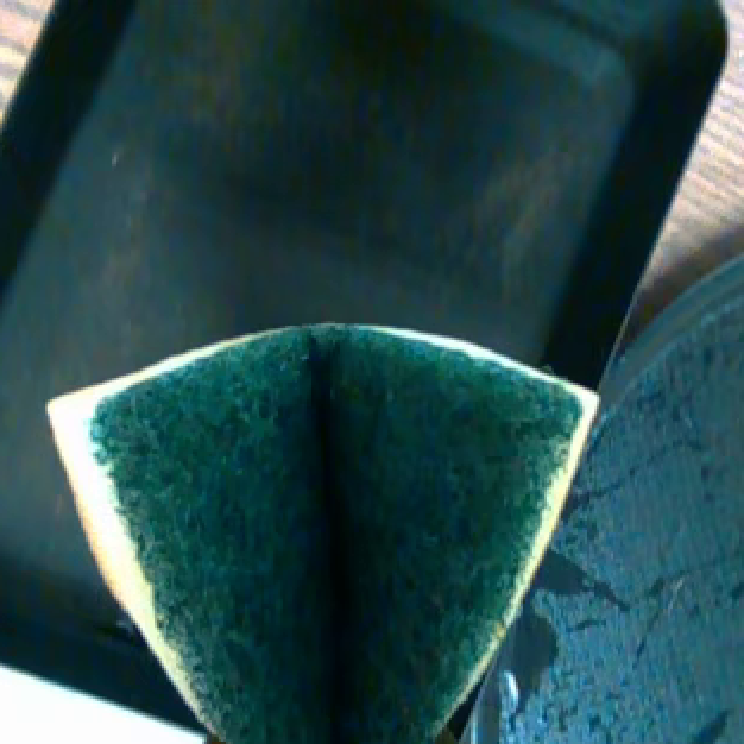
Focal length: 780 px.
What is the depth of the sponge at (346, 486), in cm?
7.4
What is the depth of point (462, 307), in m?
0.27
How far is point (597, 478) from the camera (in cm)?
27.5
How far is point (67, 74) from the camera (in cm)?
23.5
